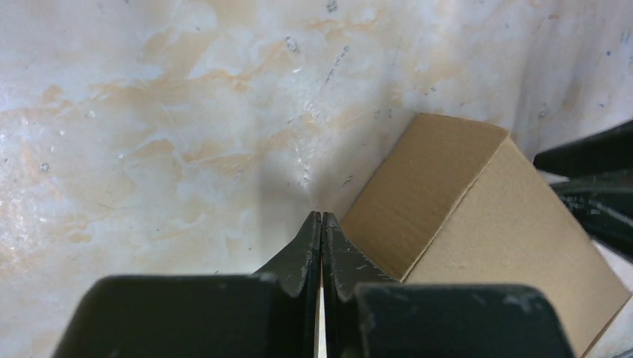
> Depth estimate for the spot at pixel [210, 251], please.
Approximately 146 millimetres.
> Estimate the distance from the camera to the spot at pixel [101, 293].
The camera is 33 millimetres from the spot at pixel [101, 293].
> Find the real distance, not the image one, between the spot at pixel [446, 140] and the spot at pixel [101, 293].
Approximately 139 millimetres.
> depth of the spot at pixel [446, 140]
The camera is 143 millimetres from the spot at pixel [446, 140].
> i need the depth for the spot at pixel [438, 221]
Somewhere near 124 millimetres.
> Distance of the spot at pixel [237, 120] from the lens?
Approximately 134 millimetres.
